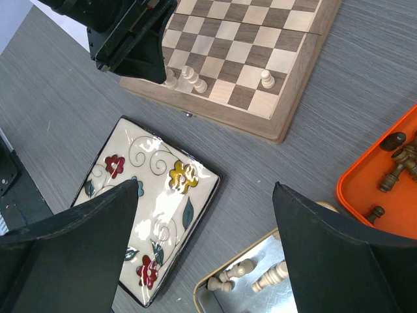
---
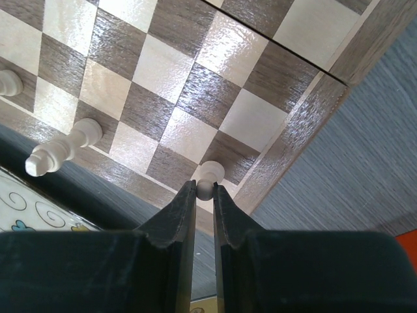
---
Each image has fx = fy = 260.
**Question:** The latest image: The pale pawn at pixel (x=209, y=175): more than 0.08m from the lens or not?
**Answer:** Yes.

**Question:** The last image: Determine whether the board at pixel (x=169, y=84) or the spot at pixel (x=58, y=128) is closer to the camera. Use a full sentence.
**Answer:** Of the board at pixel (x=169, y=84) and the spot at pixel (x=58, y=128), the one in front from the camera's view is the board at pixel (x=169, y=84).

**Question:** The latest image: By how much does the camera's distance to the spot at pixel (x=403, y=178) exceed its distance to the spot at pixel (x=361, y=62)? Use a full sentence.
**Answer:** The extra depth of the spot at pixel (x=403, y=178) over the spot at pixel (x=361, y=62) is 0.050m.

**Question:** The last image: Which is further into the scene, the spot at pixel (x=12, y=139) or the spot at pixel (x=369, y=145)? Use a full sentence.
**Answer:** Of the pair the spot at pixel (x=12, y=139) and the spot at pixel (x=369, y=145), the one farther out is the spot at pixel (x=12, y=139).

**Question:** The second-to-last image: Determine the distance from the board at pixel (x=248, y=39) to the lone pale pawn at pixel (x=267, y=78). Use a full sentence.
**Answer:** The 3D distance between the board at pixel (x=248, y=39) and the lone pale pawn at pixel (x=267, y=78) comes to 0.082m.

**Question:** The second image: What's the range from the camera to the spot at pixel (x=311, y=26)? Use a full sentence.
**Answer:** From the lens, the spot at pixel (x=311, y=26) is about 0.125m away.

